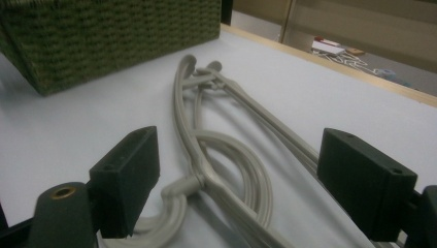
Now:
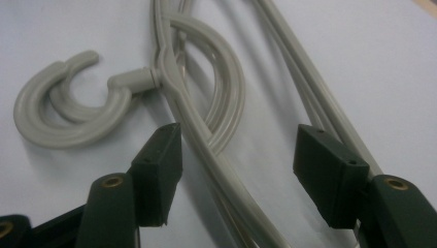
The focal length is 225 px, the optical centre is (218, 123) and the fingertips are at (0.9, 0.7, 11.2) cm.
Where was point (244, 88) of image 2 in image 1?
[265, 171]
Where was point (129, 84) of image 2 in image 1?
[183, 190]
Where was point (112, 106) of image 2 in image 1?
[175, 212]
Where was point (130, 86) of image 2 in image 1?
[184, 191]
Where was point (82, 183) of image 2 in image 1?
out of view
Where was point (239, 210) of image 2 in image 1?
out of view
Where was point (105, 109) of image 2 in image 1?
[168, 215]
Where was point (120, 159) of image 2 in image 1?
out of view
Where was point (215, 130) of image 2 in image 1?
[257, 210]
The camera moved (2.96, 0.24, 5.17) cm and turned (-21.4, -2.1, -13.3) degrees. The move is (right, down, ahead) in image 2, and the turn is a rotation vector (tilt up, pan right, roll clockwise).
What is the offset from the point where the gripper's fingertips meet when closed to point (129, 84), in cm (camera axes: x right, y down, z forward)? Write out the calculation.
Match in image 1: (183, 190)
Lens distortion: small
With the camera's turn undone = (183, 190) rotated by (21.4, 2.1, 13.3) degrees = (188, 96)
Parallax in x = 188 - 129 = 59 px
Pixels from centre = 188 - 218 = -30 px
Depth = (focal length × move right - pixels from centre × move ahead) / parallax = (225 × 2.96 - (-30) × 5.17) / 59 = (666 - (-155.1)) / 59 = 821.1 / 59 = 13.9 cm
Right of the camera = (x - centre x) × depth / focal length = (129 - 218) × 13.9 / 225 = -5.5 cm
Down from the camera = (y - centre y) × depth / focal length = (84 - 123) × 13.9 / 225 = -2.4 cm
From the fingertips = (right, down, depth) - fingertips = (-5.5, -2.4, 13.9) - (0.9, 0.7, 11.2) = (-6.4, -3.1, 2.7) cm
If I closed now, would that point be between the fingertips? no
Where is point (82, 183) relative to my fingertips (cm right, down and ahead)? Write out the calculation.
Match in image 1: out of view, so can't triangulate
Depth ≈ 13.6 cm
Right of the camera = (x - centre x) × depth / focal length = (82 - 218) × 13.6 / 225 = -8.2 cm
Down from the camera = (y - centre y) × depth / focal length = (183 - 123) × 13.6 / 225 = 3.6 cm
From the fingertips = (right, down, depth) - fingertips = (-8.2, 3.6, 13.6) - (0.9, 0.7, 11.2) = (-9.1, 2.9, 2.4) cm
If I closed now, would that point be between the fingertips? no
